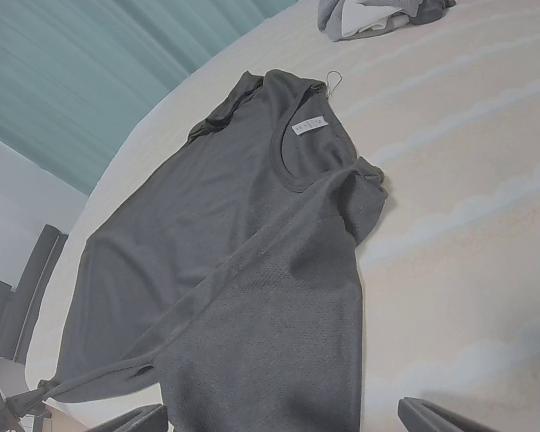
[INFO] measured depth of the spot at (x=62, y=155): 192.8 centimeters
[INFO] depth excess of the spot at (x=417, y=67) over the spot at (x=214, y=390): 9.6 centimeters
[INFO] closer: the spot at (x=400, y=348) or the spot at (x=324, y=317): the spot at (x=400, y=348)
[INFO] camera range to the spot at (x=188, y=83): 101.5 centimeters
[INFO] the spot at (x=297, y=390) range from camera: 11.1 centimeters
